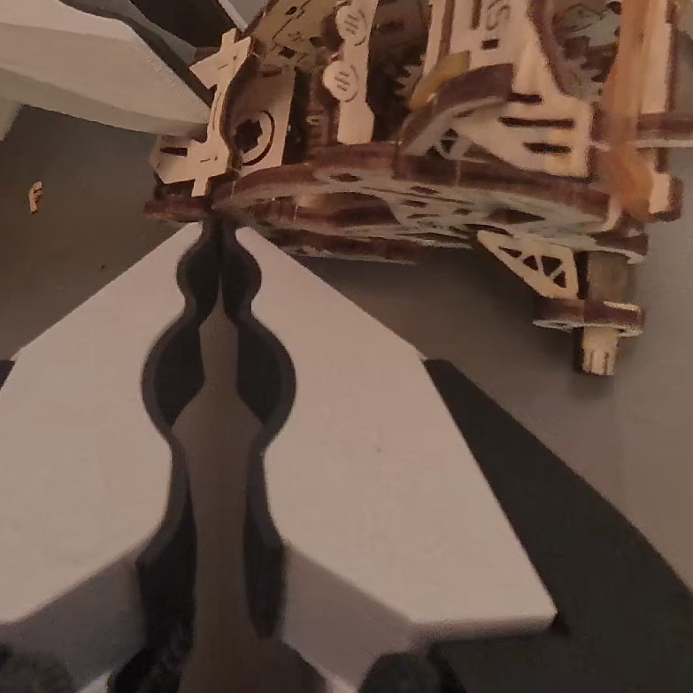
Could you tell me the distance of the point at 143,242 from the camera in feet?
0.559

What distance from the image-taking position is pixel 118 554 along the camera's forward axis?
68mm

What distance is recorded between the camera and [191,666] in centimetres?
14.8

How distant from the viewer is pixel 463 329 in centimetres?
14.3

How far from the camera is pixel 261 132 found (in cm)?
13.5

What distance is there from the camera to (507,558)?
0.075 metres

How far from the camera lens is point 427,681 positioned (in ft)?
0.208

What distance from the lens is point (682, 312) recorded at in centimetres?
13.3

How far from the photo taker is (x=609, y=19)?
0.109 m
